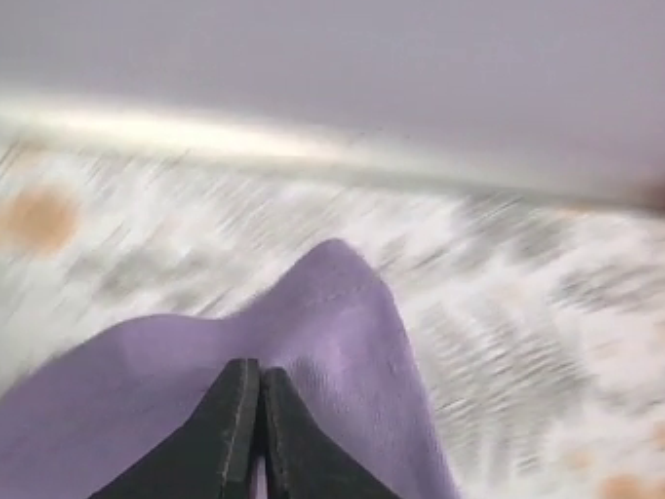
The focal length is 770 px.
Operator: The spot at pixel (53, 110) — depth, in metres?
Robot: 0.36 m.
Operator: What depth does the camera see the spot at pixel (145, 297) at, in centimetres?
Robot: 34 cm.
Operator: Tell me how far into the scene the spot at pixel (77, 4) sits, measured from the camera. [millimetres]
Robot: 290 mm.
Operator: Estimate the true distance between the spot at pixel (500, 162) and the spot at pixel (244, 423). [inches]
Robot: 16 in.
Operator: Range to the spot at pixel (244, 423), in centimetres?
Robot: 11 cm.
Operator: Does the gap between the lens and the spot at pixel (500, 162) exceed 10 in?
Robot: Yes.
